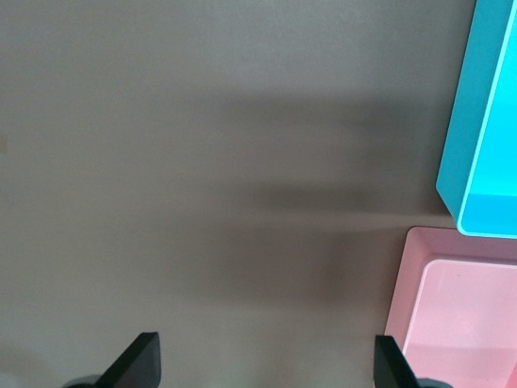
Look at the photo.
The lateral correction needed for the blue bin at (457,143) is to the right.
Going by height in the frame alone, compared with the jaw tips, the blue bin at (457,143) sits higher.
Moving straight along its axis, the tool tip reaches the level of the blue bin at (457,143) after 24.9 cm.
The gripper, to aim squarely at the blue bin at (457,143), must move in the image up.
